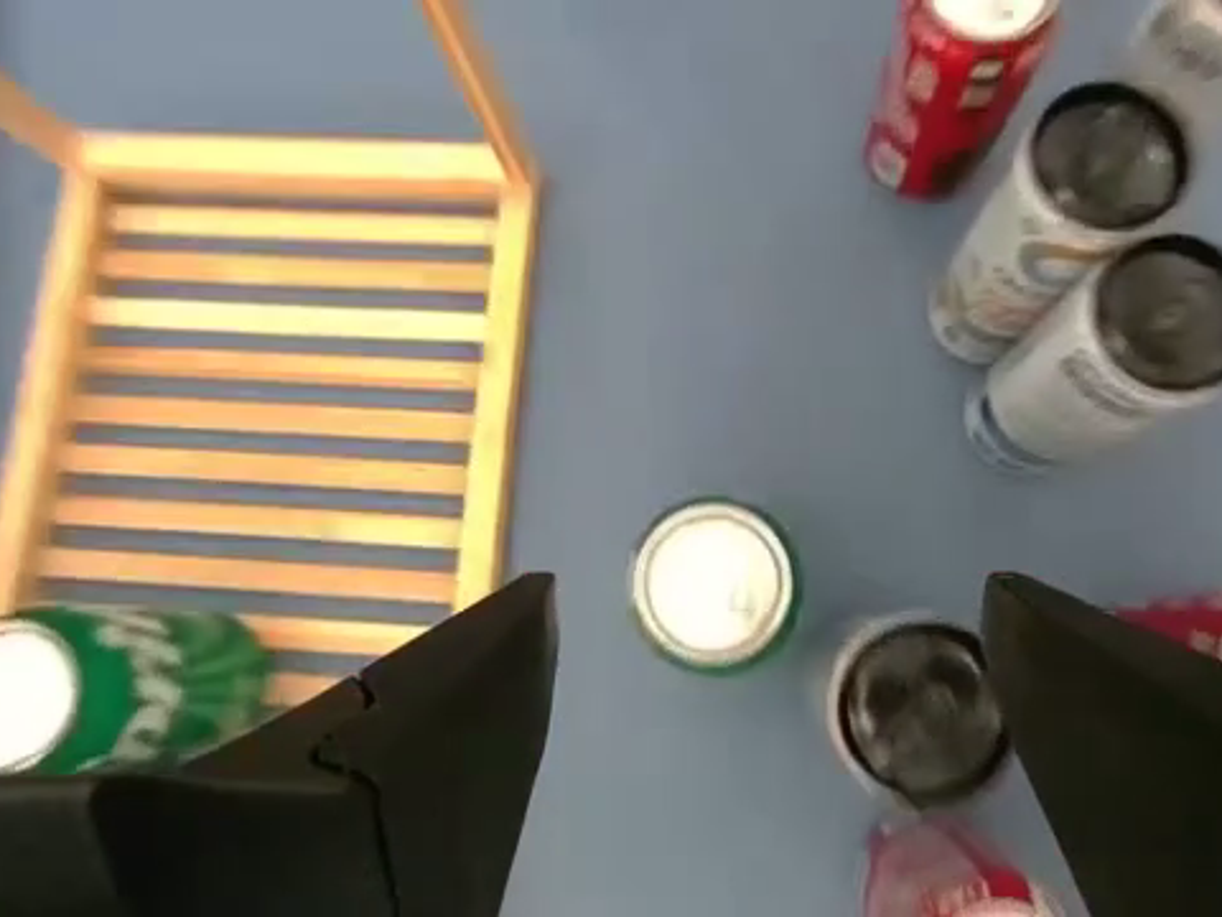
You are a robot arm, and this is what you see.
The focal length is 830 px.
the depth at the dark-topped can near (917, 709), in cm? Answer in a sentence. Seen from the camera, the dark-topped can near (917, 709) lies at a depth of 25.0 cm.
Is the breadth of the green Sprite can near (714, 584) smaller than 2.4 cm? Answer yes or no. no
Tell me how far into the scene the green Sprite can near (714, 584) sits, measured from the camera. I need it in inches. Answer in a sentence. The distance between the lens and the green Sprite can near (714, 584) is 11.4 in.
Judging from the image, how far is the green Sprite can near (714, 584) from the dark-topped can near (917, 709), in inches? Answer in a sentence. The segment joining the green Sprite can near (714, 584) and the dark-topped can near (917, 709) has a length of 3.1 in.
